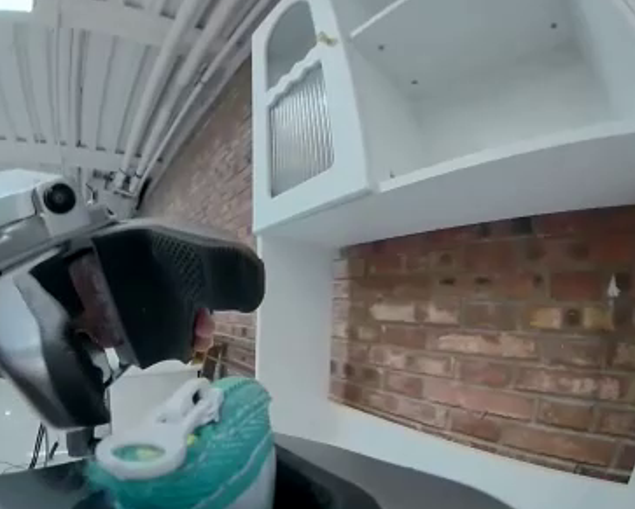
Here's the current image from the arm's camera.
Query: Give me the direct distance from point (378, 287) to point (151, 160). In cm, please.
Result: 256.5 centimetres
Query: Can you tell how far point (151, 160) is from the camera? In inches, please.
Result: 88.7 inches
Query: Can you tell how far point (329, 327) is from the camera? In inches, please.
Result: 28.3 inches
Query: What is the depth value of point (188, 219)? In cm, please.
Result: 182.6 centimetres
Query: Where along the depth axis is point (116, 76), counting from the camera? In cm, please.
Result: 160.8 centimetres
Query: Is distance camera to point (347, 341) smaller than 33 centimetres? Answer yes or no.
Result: no
